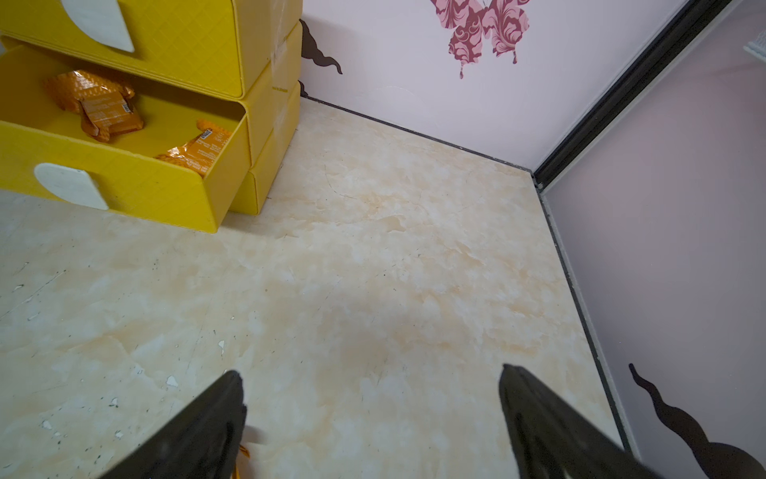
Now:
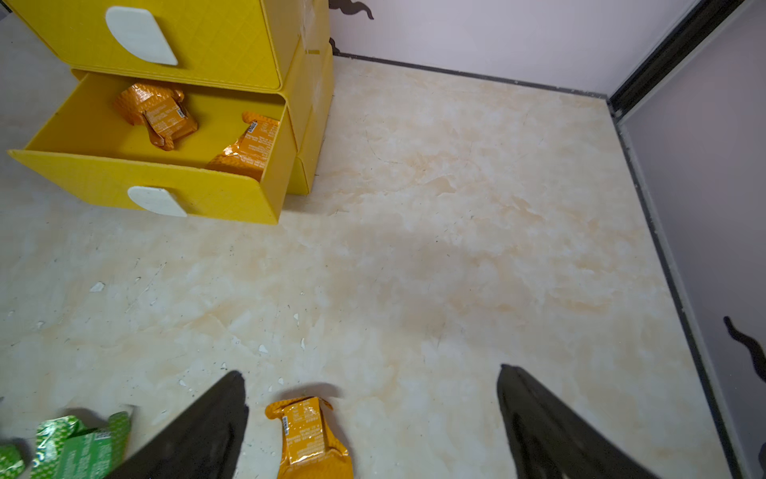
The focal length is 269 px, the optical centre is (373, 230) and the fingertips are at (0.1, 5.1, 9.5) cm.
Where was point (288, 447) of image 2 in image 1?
out of view
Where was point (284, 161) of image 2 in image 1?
[234, 169]
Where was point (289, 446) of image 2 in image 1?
out of view
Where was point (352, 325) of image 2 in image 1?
[286, 356]
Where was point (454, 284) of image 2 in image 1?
[398, 318]
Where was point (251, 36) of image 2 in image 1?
[219, 41]
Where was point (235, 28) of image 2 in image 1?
[204, 31]
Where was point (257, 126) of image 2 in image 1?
[211, 134]
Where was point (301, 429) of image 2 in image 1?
out of view
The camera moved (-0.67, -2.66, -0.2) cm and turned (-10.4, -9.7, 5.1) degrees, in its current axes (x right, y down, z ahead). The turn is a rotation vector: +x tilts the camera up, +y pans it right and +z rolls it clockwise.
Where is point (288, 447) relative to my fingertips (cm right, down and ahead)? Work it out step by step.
Same point in image 1: out of view, so can't triangulate
Depth ≈ 23.7 cm
Right of the camera ≈ -7.5 cm
Down from the camera ≈ 17.9 cm
Offset = (right, down, depth) − fingertips = (-7.5, 17.9, 23.7) − (0.1, 5.1, 9.5) = (-7.6, 12.8, 14.2) cm
Between the fingers? no
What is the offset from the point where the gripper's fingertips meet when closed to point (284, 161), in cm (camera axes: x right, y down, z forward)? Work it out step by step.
Same point in image 1: (234, 169)
Lens distortion: small
With the camera's turn undone = (234, 169) rotated by (10.4, 9.7, -5.1) degrees = (275, 132)
Shift in y = 132 − 161 = -29 px
Pixels from centre = 132 − 230 = -98 px
Depth = (focal length × move down − pixels from centre × move ahead) ÷ shift = (269 × (-2.66) − (-98) × (-0.2)) ÷ (-29) = (-715.54 − 19.6) ÷ (-29) = -735.14 ÷ (-29) = 25.3 cm
Right of the camera ≈ -8.4 cm
Down from the camera ≈ -6.1 cm
Offset = (right, down, depth) − fingertips = (-8.4, -6.1, 25.3) − (0.1, 5.1, 9.5) = (-8.5, -11.2, 15.8) cm
Between the fingers? no
